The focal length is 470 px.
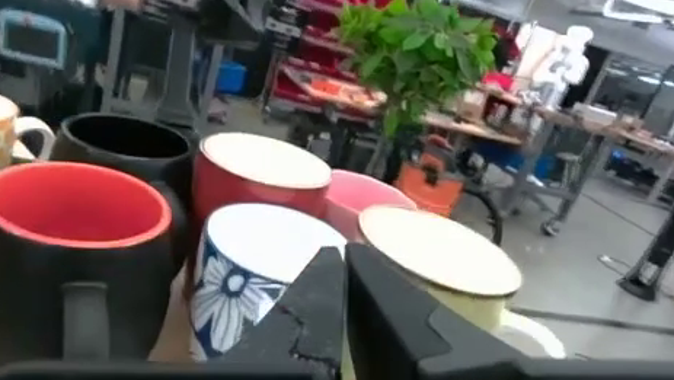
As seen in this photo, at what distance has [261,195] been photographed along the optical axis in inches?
10.79

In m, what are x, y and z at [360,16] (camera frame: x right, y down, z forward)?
(0.031, -0.248, 0.674)

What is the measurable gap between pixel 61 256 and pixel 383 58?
546 mm

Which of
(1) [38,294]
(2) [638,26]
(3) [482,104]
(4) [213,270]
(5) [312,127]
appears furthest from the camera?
(2) [638,26]

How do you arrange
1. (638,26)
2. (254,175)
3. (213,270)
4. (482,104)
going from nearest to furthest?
1. (213,270)
2. (254,175)
3. (482,104)
4. (638,26)

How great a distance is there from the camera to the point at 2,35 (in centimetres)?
219.3

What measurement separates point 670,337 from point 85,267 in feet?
11.170

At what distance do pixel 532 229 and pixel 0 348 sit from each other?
12.831 ft

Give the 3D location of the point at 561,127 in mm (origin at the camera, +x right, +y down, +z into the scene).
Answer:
(1680, -474, 3711)

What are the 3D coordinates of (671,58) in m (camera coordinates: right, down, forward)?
(3.288, -1.297, 4.928)

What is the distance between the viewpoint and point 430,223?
11.07 inches

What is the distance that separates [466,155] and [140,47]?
2570 mm

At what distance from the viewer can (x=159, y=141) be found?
0.338m

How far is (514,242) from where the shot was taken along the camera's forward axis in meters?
3.411

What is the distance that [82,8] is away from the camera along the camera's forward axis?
2.302 meters

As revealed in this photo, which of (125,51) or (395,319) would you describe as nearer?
(395,319)

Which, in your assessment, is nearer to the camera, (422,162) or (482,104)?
(422,162)

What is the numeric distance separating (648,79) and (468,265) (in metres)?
5.439

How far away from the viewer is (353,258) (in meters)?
0.096

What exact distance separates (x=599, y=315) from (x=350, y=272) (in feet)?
10.319

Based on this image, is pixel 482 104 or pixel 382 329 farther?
pixel 482 104

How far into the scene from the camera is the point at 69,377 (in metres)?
0.033

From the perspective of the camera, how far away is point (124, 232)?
0.244 m
